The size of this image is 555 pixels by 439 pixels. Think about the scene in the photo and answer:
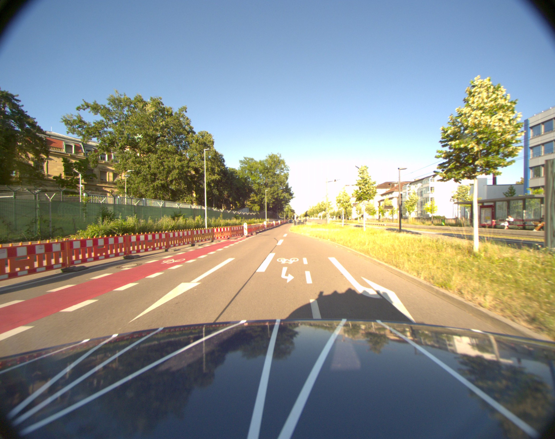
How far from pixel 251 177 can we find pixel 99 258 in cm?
4948

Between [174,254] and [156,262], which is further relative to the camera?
[174,254]

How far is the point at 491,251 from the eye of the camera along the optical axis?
6401mm

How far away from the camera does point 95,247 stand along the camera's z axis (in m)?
7.61

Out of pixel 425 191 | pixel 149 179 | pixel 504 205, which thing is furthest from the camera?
pixel 425 191

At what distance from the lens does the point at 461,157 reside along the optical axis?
6710 mm

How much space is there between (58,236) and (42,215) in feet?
4.28

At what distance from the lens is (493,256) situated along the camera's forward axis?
580cm

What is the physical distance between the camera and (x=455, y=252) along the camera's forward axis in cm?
715

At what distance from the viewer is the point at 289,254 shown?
29.9 ft

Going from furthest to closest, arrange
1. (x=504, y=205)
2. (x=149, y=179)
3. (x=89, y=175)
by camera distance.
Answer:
(x=89, y=175) → (x=149, y=179) → (x=504, y=205)

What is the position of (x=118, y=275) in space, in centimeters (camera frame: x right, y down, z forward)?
(-535, 178, 649)

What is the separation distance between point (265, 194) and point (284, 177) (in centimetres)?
867

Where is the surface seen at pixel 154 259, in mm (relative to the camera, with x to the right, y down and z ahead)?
(-5849, 1783, 9193)

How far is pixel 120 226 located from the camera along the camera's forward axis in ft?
39.5

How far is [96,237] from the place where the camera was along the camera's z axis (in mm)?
10519

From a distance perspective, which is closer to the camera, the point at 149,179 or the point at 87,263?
the point at 87,263

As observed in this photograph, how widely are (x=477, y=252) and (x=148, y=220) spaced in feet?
65.5

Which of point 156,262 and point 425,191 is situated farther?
point 425,191

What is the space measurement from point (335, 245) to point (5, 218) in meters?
15.7

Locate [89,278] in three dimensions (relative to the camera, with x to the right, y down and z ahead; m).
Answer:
(-6.04, 1.81, 6.24)

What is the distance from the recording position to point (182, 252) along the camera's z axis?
11.0 m

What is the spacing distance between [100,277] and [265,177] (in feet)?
177
